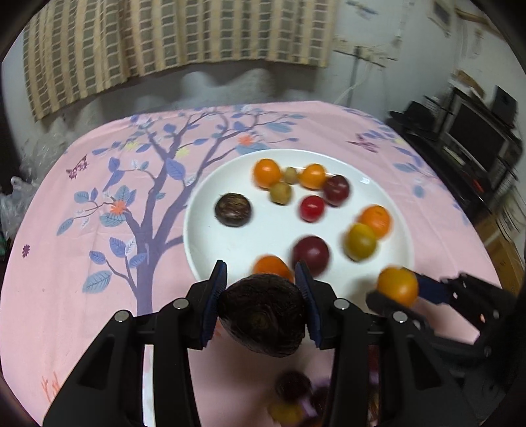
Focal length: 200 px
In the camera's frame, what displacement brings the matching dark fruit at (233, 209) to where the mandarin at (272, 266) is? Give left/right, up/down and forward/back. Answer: Right: 3.8 centimeters, down: 4.5 centimeters, back: 6.6 centimeters.
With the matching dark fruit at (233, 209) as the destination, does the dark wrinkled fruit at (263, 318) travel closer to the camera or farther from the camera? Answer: Farther.
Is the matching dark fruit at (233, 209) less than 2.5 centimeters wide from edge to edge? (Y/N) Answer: N.
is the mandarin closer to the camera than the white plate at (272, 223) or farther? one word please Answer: Closer.
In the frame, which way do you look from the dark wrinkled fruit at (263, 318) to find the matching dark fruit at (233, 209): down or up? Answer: Up.
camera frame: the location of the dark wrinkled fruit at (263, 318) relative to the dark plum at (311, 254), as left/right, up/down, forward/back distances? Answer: Left: 4.3 centimeters, down: 1.2 centimeters, back: 8.8 centimeters.
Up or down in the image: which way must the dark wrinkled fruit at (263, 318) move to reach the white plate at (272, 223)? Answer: Up.
